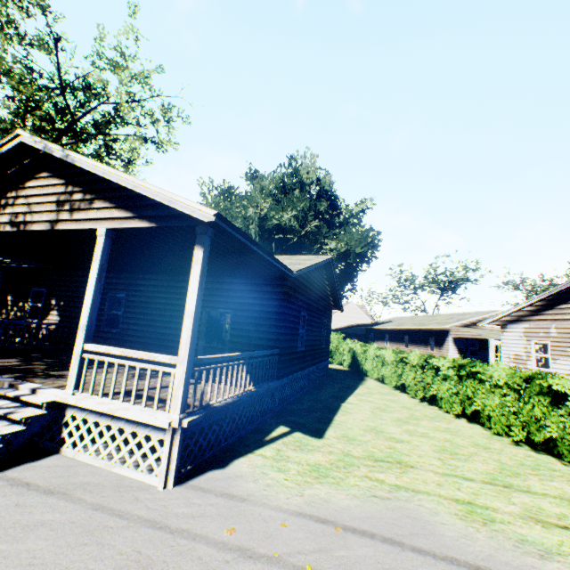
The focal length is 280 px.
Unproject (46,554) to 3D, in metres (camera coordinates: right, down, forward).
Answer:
(-2.68, 3.03, 3.21)

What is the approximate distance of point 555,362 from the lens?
1517 cm

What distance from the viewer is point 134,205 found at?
5.94 m

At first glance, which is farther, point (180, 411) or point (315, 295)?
point (315, 295)

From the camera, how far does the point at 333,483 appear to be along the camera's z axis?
5367 mm

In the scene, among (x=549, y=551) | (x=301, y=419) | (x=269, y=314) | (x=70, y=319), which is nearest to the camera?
(x=549, y=551)

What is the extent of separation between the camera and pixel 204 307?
1078cm

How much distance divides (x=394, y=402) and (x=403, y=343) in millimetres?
24099

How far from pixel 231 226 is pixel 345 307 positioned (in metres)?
67.0

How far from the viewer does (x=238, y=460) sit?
19.3 feet

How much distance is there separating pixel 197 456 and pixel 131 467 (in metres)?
1.12

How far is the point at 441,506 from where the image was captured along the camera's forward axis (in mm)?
4953

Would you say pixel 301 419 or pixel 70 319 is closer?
pixel 301 419

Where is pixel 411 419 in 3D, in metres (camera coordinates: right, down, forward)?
(4.61, 4.90, 10.42)

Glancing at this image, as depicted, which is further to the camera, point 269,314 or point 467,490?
point 269,314

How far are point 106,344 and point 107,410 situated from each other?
8.08 meters

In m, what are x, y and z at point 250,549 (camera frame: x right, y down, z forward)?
(-0.43, 3.32, 3.58)

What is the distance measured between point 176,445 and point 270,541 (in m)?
2.05

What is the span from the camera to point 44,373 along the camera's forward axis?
24.5 ft

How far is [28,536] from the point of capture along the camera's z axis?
135 inches

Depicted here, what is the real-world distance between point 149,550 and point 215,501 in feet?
3.93

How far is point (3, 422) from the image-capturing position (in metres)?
5.18

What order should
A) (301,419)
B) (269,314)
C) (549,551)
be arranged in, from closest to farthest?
(549,551) → (301,419) → (269,314)
